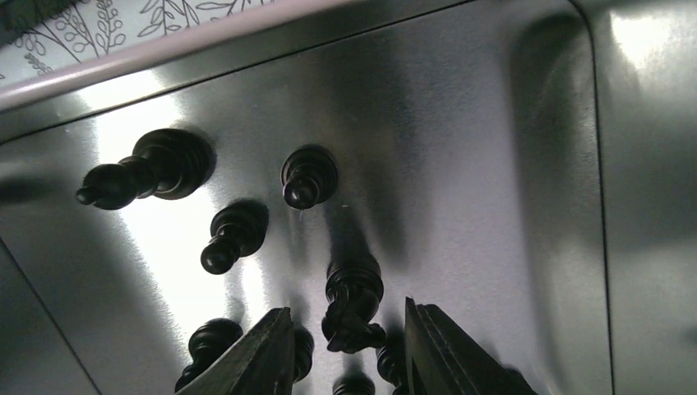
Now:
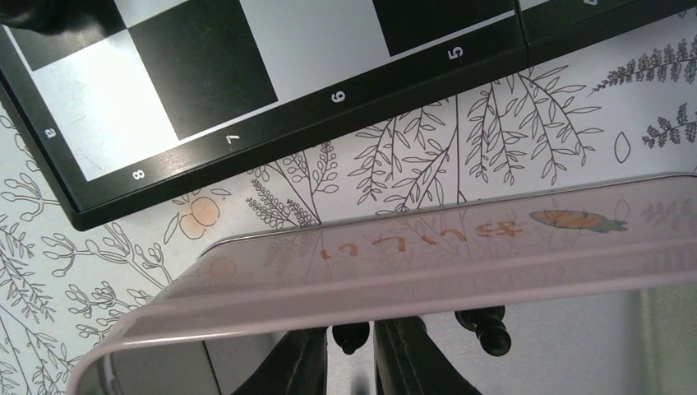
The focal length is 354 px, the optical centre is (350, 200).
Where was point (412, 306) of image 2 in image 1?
moved
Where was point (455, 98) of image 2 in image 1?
out of view
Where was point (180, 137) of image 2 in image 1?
out of view
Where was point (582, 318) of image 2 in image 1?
[435, 177]
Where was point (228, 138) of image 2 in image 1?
out of view
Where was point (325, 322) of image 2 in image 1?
moved
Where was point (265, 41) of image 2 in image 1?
out of view
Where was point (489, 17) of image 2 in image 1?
out of view
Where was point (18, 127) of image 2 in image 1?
out of view
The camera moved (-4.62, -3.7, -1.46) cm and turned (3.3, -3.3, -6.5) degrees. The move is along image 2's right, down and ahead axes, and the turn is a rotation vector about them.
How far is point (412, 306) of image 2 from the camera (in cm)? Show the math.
Match in image 1: it moved, so can't triangulate
Estimated depth ≈ 6.5 cm
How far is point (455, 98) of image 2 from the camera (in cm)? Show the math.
Match in image 1: out of view, so can't triangulate
Estimated depth ≈ 10.7 cm
